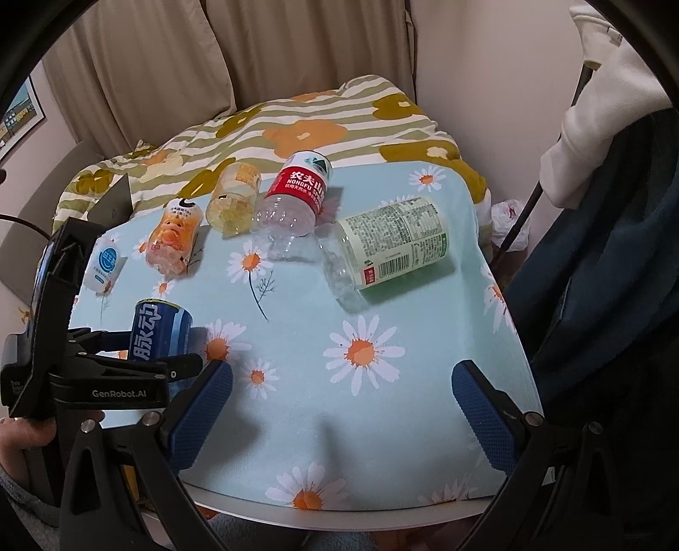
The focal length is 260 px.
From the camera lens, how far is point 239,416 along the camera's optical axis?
19.0cm

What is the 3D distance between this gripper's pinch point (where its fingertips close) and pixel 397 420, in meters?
0.09

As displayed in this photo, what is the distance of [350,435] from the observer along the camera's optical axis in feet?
0.57

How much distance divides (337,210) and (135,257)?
1.091 feet

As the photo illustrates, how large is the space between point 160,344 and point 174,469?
163mm

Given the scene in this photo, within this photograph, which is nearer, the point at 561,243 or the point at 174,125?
the point at 561,243

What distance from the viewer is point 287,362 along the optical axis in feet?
0.69

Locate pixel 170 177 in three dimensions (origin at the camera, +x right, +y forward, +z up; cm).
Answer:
(-69.6, 83.2, 45.6)

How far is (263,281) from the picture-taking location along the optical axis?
0.855ft

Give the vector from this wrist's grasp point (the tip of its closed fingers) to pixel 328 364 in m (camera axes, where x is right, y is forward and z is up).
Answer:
(-0.011, 0.078, -0.025)

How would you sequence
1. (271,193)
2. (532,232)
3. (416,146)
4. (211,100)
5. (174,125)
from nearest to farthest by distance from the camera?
(271,193) < (416,146) < (532,232) < (211,100) < (174,125)

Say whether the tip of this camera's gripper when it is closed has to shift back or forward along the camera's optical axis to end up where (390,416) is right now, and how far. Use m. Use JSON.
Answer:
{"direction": "forward", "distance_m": 0.049}

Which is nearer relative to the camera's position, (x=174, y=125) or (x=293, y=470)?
(x=293, y=470)

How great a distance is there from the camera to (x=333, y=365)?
0.21m

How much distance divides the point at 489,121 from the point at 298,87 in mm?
1062

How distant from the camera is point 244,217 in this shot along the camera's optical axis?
28.4 centimetres

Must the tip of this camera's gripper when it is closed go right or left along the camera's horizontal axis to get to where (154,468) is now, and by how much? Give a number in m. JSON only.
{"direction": "left", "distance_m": 0.050}

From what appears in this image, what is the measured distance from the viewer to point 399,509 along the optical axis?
13.5 cm

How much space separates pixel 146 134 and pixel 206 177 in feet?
3.77

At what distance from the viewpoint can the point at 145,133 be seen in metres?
1.14

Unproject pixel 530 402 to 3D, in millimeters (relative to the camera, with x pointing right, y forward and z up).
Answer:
(114, 115, -68)

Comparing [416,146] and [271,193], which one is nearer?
[271,193]

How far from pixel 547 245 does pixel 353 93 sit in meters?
1.19

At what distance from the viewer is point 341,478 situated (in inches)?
6.12

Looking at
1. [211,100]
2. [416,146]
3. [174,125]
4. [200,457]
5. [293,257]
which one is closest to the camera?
[200,457]

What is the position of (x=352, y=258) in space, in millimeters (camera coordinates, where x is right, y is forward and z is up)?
(10, 200, 24)

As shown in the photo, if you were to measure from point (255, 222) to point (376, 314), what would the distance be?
151 mm
